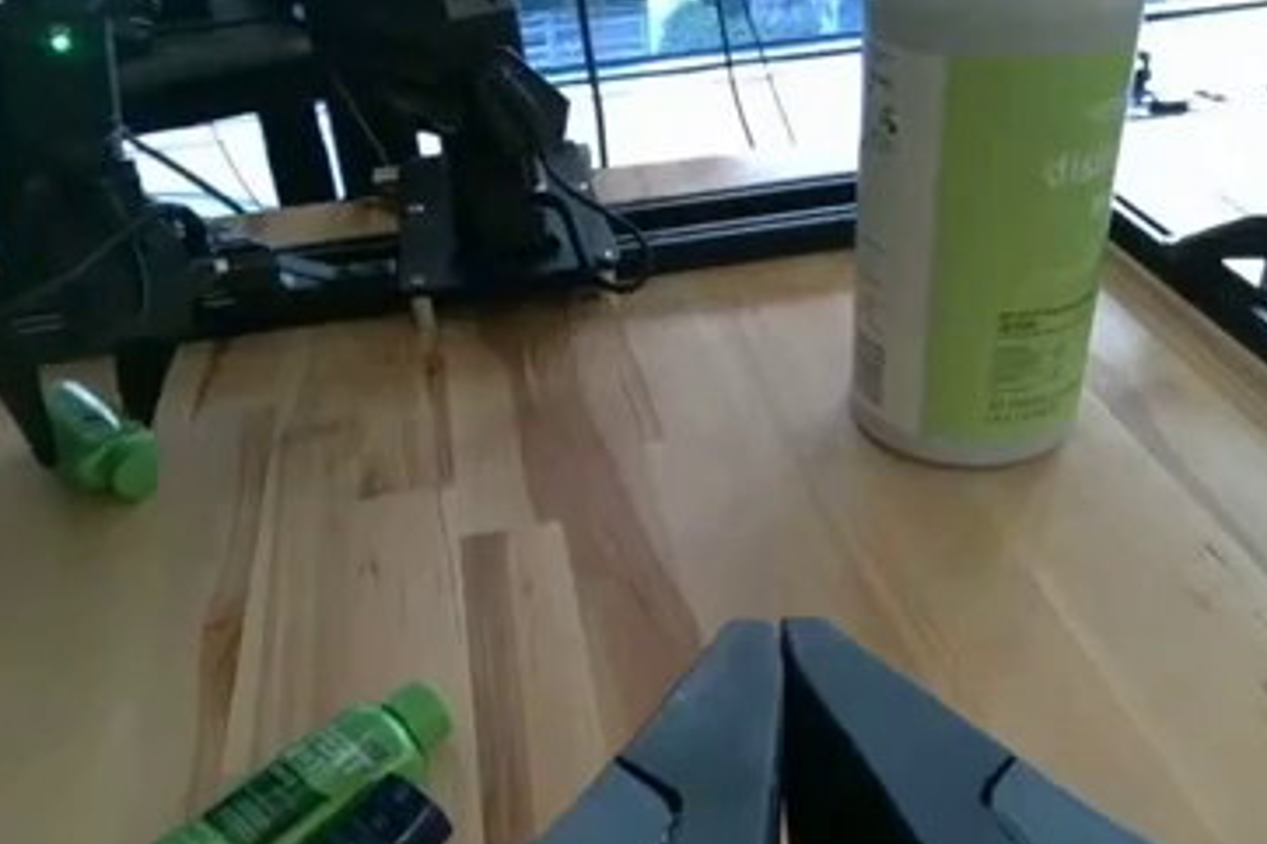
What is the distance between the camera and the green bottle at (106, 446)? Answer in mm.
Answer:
approx. 510 mm
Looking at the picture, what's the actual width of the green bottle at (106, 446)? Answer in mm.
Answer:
approx. 51 mm
